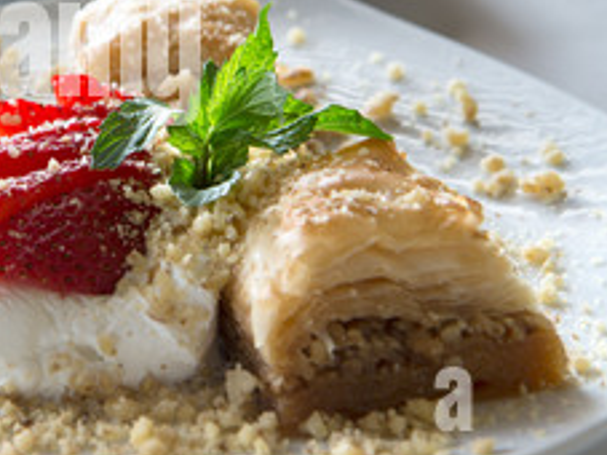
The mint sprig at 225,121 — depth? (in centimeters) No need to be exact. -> 44 cm
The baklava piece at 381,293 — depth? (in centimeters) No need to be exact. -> 41 cm
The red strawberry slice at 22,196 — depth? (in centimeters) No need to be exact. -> 43 cm
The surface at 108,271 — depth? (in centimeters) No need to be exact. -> 43 cm
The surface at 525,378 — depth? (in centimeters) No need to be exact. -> 41 cm
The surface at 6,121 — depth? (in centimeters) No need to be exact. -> 46 cm
